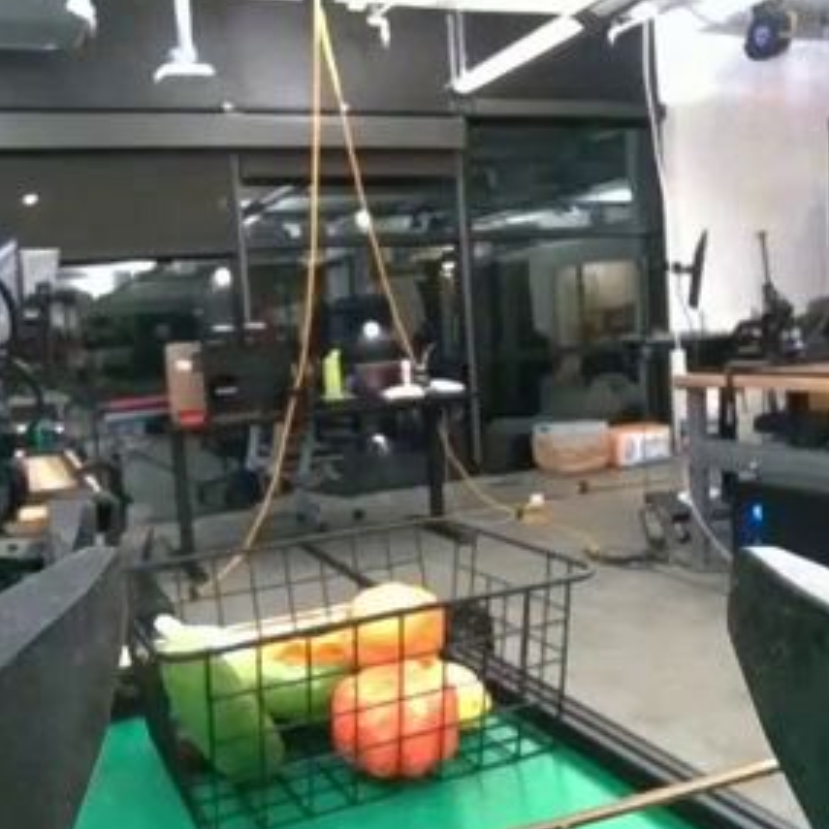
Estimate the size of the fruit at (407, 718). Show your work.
Physical span ≈ 7.7 cm
Opposite edges: (332, 724), (454, 715)
Apparent span = sqrt((454 - 332)^2 + (724 - 715)^2) = 122 px
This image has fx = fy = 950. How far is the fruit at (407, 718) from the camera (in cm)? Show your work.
Distance from the camera = focal length * physical span / apparent span = 950 * 7.7 / 122 = 60.0 cm
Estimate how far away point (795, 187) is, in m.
5.093
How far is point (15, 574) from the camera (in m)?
0.554
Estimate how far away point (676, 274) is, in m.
4.907
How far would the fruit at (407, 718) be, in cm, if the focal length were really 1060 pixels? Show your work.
Distance from the camera = focal length * physical span / apparent span = 1060 * 7.7 / 122 = 66.9 cm
